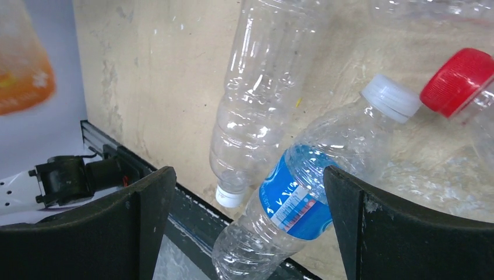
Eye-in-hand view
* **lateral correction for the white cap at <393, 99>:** right
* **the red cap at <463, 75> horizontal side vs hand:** right
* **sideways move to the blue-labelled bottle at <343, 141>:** right by 6.1 cm
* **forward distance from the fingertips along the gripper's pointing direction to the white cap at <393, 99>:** 2.2 cm
